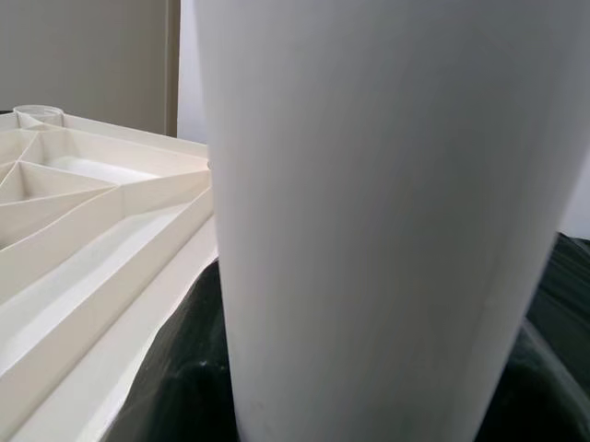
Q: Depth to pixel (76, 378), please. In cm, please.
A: ~17.7 centimeters
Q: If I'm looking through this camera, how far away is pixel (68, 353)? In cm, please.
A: ~19.0 centimeters
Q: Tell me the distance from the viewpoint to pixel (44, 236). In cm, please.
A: ~26.7 centimeters
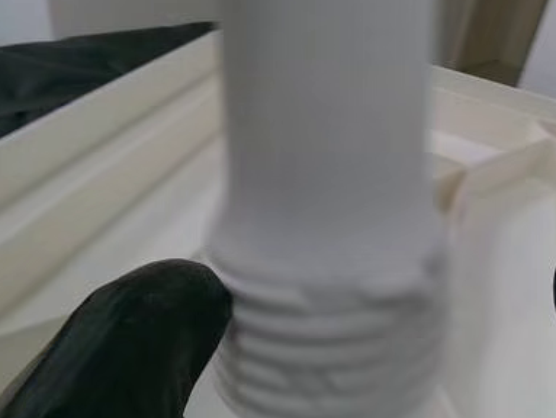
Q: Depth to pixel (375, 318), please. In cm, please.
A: ~9.0 centimeters
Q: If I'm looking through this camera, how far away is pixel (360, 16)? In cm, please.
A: ~8.0 centimeters
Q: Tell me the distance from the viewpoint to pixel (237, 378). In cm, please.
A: ~9.9 centimeters
